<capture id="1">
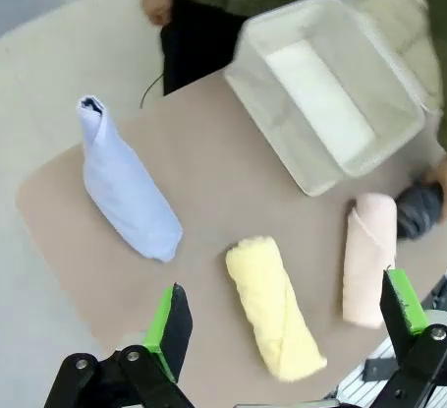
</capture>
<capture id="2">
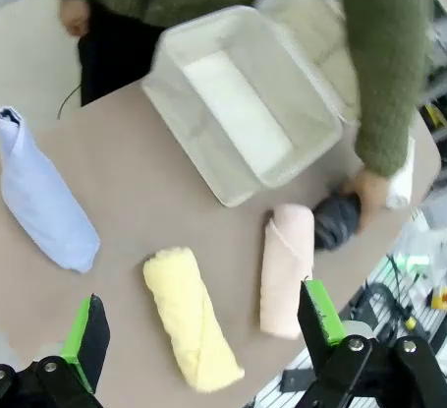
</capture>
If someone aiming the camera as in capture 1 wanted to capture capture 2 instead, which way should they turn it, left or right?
right
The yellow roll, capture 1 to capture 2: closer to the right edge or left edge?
left edge
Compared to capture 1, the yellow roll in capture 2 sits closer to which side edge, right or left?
left
